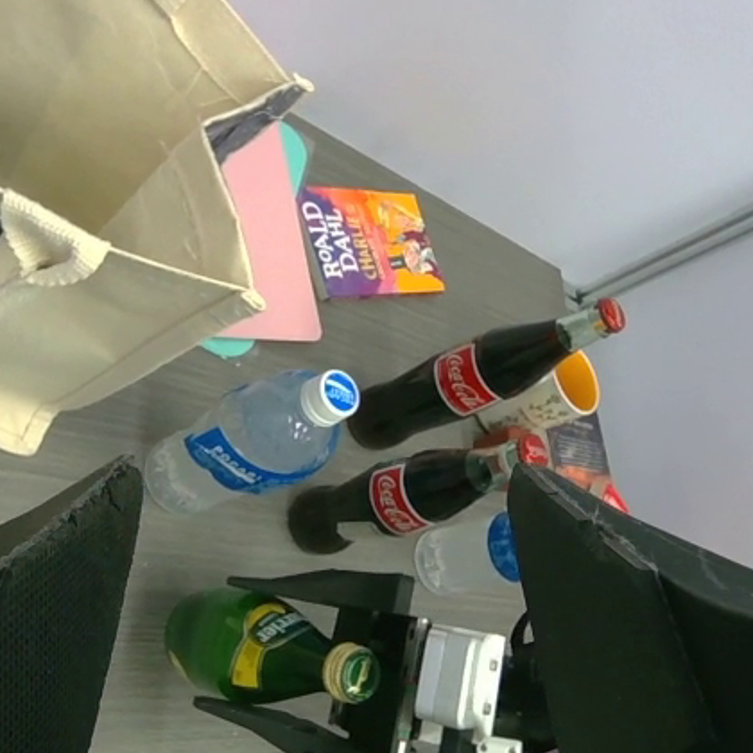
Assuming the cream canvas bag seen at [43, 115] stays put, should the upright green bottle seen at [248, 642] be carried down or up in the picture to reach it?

Up.

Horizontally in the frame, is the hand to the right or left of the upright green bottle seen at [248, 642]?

Right.

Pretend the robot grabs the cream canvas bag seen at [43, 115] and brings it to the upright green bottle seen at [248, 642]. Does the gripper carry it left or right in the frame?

Right.

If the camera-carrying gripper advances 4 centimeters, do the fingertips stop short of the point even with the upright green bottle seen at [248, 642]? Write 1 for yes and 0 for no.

1

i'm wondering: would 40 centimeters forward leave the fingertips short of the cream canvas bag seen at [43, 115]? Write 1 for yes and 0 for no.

0

